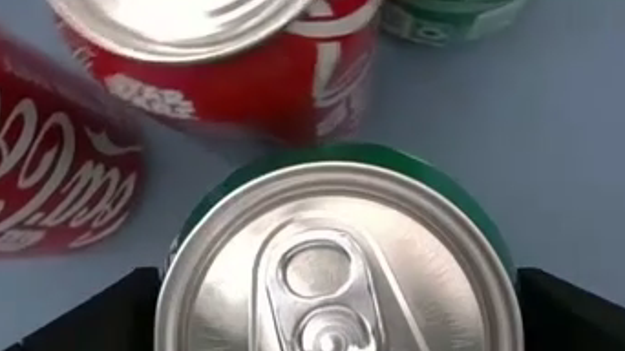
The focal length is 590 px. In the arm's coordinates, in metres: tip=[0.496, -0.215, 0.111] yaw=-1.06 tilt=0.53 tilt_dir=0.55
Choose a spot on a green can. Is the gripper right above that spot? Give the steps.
Green can: pixel (333, 340)
Spot straight below the gripper: (339, 296)
Error right in the image ≈ -0.002 m
Error up in the image ≈ -0.007 m
Image right, in the arm's axes = (cos(yaw), sin(yaw)) = (cos(-1.06), sin(-1.06)) = (0.489, -0.872)
Image up, in the arm's axes = (-sin(yaw), cos(yaw)) = (0.872, 0.489)
Move = error right * image right + error up * image up = -0.002 * (0.489, -0.872) + (-0.007) * (0.872, 0.489) = (-0.007, -0.002) m
Goal = tip + move = (0.496, -0.215) + (-0.007, -0.002) = (0.489, -0.217) m
Distance to move = sqrt((-0.007)^2 + (-0.002)^2) = 0.007 m
Lined up (within 0.02 m)? 0.007 < 0.02, so yes
